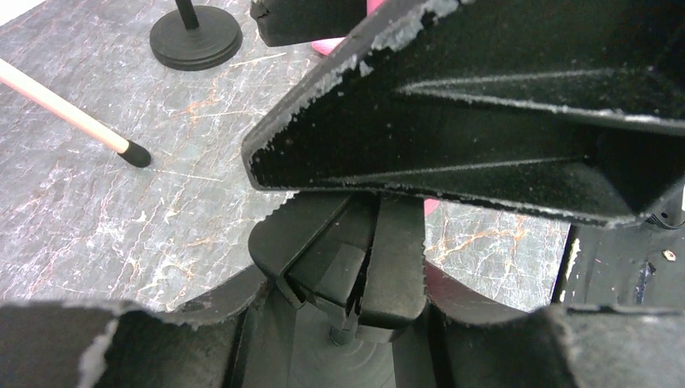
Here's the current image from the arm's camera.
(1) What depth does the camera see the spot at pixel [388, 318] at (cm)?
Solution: 7.4 centimeters
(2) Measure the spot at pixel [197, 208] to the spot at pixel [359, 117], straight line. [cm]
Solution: 29.8 centimeters
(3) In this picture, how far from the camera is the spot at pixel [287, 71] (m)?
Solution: 0.417 meters
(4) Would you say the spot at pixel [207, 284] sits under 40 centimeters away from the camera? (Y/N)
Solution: Y
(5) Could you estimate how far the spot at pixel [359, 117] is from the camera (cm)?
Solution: 6.2 centimeters
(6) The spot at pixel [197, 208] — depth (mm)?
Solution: 323 millimeters
